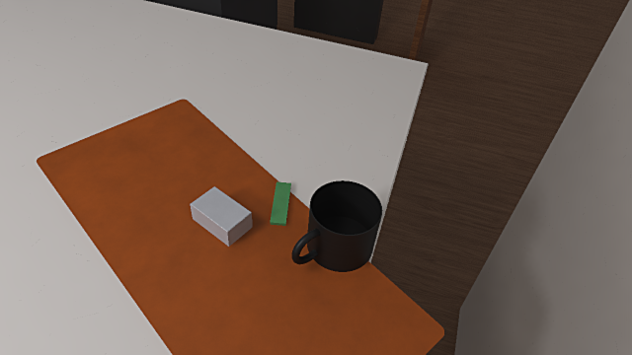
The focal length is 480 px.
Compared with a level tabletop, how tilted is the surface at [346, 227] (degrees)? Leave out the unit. 0
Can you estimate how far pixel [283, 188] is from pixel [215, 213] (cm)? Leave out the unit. 11.9
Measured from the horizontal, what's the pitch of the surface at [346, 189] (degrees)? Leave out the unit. 90
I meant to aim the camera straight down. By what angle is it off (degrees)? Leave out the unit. 45
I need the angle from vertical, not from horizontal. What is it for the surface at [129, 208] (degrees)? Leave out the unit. 90
